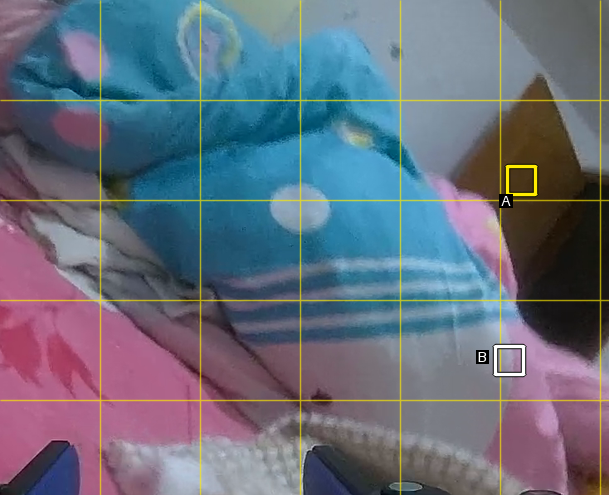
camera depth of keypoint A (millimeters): 2700
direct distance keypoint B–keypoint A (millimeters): 2311
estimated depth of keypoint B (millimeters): 568
